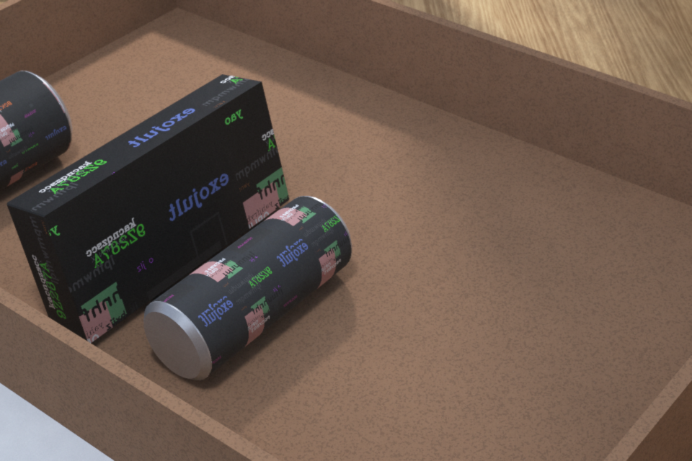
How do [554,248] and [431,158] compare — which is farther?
[431,158]

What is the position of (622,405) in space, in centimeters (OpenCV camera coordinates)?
(15.4, 9.8, 68.1)

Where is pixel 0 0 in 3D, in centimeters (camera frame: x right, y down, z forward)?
(-31.4, -20.9, 111.0)

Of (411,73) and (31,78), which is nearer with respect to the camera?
(31,78)

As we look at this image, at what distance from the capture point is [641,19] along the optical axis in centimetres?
104.4

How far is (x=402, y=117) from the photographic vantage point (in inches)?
36.34

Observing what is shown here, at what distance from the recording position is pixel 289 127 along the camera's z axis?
91.7cm

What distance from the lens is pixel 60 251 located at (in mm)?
693

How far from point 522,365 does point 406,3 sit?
469mm

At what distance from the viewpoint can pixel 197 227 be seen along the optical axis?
0.772 metres

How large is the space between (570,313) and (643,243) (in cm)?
8.8

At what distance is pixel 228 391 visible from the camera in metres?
0.699

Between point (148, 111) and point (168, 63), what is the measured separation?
7.4cm

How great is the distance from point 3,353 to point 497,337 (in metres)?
0.285

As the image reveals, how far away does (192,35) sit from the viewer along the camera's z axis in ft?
3.396

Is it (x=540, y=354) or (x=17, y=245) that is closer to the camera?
(x=540, y=354)

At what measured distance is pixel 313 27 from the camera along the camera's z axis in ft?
3.204
